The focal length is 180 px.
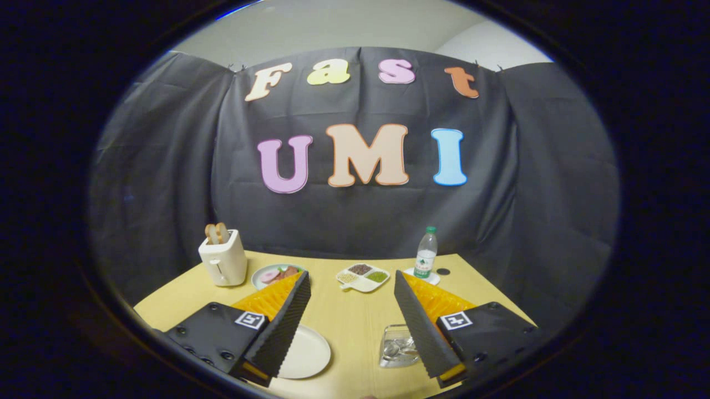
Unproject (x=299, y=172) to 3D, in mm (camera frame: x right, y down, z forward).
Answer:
(-279, -184, 809)

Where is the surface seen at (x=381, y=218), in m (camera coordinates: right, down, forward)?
(0.105, 0.062, 0.820)

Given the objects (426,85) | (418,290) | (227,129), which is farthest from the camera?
(227,129)

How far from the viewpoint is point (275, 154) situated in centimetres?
80.0

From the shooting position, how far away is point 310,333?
30.4cm

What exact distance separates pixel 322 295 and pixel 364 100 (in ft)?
3.123

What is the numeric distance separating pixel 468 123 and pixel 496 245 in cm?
75.8

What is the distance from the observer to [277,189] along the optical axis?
828mm

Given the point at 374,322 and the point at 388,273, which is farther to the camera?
the point at 388,273

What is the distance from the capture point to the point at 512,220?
2.296ft

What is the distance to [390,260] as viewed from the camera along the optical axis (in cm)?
74.7

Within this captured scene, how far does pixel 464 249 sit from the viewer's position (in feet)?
2.640

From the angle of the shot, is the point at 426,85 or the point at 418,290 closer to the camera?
the point at 418,290

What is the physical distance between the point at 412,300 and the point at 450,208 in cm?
80.0

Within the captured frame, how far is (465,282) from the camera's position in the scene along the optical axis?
0.501 m

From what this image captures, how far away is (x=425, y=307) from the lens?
0.283ft

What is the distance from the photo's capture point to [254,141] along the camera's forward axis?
2.605 feet

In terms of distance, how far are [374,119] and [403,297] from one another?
836 millimetres

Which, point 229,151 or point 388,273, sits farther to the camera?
point 229,151

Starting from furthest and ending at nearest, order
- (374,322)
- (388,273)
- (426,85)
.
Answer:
(426,85) > (388,273) > (374,322)

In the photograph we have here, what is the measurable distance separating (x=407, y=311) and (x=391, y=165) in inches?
29.54

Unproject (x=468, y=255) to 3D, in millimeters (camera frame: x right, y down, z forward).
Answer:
(585, 295, 807)

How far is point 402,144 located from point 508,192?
63.0 centimetres
